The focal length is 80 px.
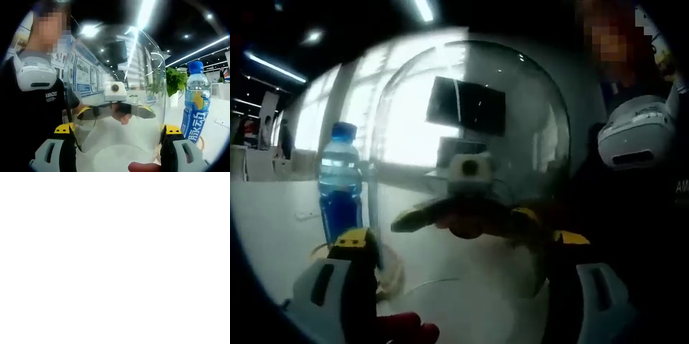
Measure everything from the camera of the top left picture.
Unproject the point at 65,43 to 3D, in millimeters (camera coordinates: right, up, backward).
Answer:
(-1329, 1130, -1340)

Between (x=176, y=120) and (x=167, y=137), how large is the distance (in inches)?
12.87

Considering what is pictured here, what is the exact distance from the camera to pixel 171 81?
42.6 centimetres

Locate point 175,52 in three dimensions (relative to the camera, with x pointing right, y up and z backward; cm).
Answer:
(287.9, 179.3, -267.2)

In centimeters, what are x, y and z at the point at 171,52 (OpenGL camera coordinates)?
(263.7, 176.9, -280.8)

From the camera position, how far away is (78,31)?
5.564ft

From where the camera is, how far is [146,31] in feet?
6.33

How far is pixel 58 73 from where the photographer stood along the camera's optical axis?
1230mm

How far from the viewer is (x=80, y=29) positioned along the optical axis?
64.08 inches

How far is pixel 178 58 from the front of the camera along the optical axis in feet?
10.29

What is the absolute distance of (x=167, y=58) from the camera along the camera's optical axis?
320.0 centimetres

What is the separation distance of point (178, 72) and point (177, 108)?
26.2 cm

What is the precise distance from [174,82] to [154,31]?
2.56 m

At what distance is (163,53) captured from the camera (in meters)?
2.95

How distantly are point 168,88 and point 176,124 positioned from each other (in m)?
0.28

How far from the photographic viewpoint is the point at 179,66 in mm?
3987

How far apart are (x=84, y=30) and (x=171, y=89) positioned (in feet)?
8.69

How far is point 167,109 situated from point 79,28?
2812 millimetres
